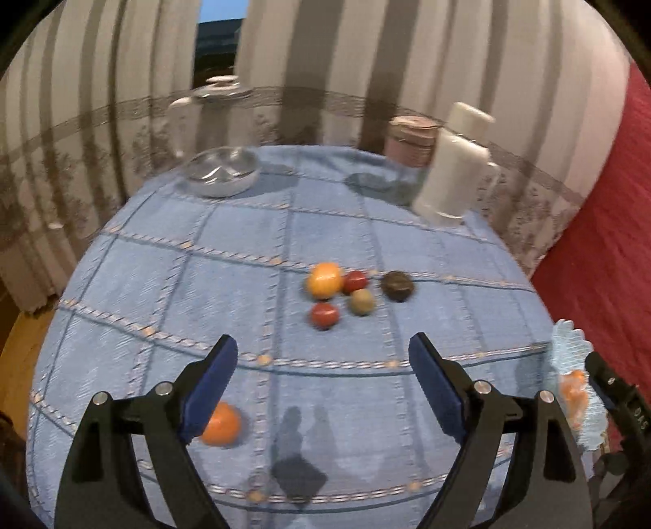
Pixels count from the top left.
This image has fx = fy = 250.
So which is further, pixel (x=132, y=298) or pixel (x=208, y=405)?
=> pixel (x=132, y=298)
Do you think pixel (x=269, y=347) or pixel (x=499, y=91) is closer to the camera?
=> pixel (x=269, y=347)
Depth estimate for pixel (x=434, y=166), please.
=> 41 centimetres
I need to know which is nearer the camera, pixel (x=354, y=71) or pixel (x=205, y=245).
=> pixel (x=205, y=245)
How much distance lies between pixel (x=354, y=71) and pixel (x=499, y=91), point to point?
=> 43 centimetres
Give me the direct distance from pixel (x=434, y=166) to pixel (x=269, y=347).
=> 41 centimetres
